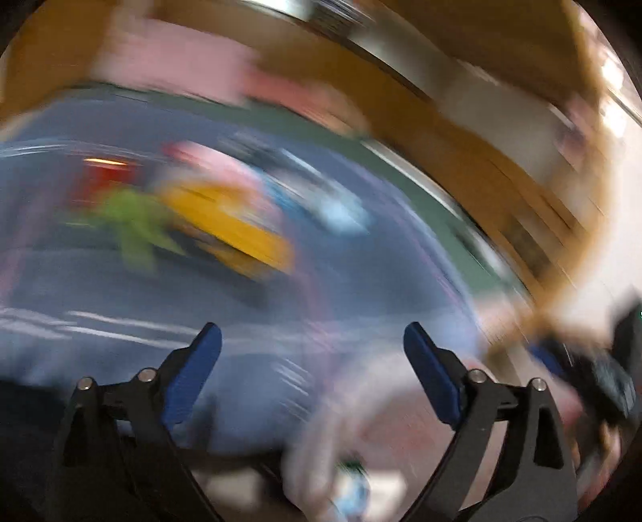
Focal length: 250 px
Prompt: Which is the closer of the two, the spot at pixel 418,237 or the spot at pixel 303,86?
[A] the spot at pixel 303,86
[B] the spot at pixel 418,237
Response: [B] the spot at pixel 418,237

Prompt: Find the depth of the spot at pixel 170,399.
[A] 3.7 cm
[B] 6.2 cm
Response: [B] 6.2 cm

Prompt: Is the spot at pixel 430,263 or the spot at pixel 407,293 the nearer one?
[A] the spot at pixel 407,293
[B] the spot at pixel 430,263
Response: [A] the spot at pixel 407,293

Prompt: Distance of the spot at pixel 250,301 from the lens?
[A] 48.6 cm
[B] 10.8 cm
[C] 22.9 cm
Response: [C] 22.9 cm

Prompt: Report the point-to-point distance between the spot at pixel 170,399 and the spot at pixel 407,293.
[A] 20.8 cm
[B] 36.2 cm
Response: [B] 36.2 cm

